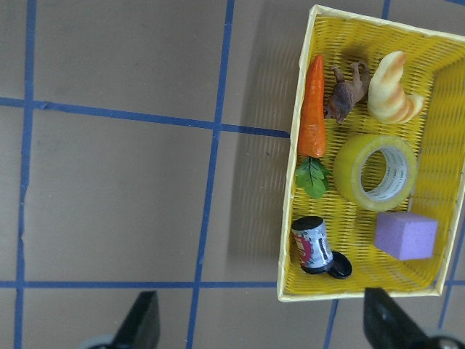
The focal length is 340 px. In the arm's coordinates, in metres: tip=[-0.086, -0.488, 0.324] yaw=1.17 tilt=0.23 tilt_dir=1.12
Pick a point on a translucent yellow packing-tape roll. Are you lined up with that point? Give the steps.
Translucent yellow packing-tape roll: pixel (376, 171)
Where the gripper would land: (190, 188)
Offset right in the image ≈ 0.298 m
Offset up in the image ≈ 0.010 m
Image right, in the arm's axes = (cos(yaw), sin(yaw)) = (cos(1.17), sin(1.17)) = (0.390, 0.921)
Image up, in the arm's axes = (-sin(yaw), cos(yaw)) = (-0.921, 0.390)
Move = offset right · image right + offset up · image up = 0.298 · (0.390, 0.921) + 0.010 · (-0.921, 0.390) = (0.107, 0.278) m
Target = tip + move = (-0.086, -0.488) + (0.107, 0.278) = (0.021, -0.210) m
Distance to move = √(0.107² + 0.278²) = 0.298 m
Lined up (within 0.02 m)? 0.298 ≥ 0.02, so no
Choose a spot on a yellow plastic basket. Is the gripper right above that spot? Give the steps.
Yellow plastic basket: pixel (291, 182)
Where the gripper would land: (190, 188)
Offset right in the image ≈ 0.124 m
Offset up in the image ≈ 0.011 m
Image right, in the arm's axes = (cos(yaw), sin(yaw)) = (cos(1.17), sin(1.17)) = (0.390, 0.921)
Image up, in the arm's axes = (-sin(yaw), cos(yaw)) = (-0.921, 0.390)
Move = offset right · image right + offset up · image up = 0.124 · (0.390, 0.921) + 0.011 · (-0.921, 0.390) = (0.038, 0.118) m
Target = tip + move = (-0.086, -0.488) + (0.038, 0.118) = (-0.048, -0.370) m
Distance to move = √(0.038² + 0.118²) = 0.124 m
Lined up (within 0.02 m)? 0.124 ≥ 0.02, so no
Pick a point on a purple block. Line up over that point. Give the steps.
Purple block: pixel (407, 236)
Where the gripper would land: (190, 188)
Offset right in the image ≈ 0.308 m
Offset up in the image ≈ -0.080 m
Image right, in the arm's axes = (cos(yaw), sin(yaw)) = (cos(1.17), sin(1.17)) = (0.390, 0.921)
Image up, in the arm's axes = (-sin(yaw), cos(yaw)) = (-0.921, 0.390)
Move = offset right · image right + offset up · image up = 0.308 · (0.390, 0.921) + (-0.080) · (-0.921, 0.390) = (0.194, 0.252) m
Target = tip + move = (-0.086, -0.488) + (0.194, 0.252) = (0.108, -0.236) m
Distance to move = √(0.194² + 0.252²) = 0.318 m
Lined up to begin with (within 0.02 m)? 0.318 ≥ 0.02, so no
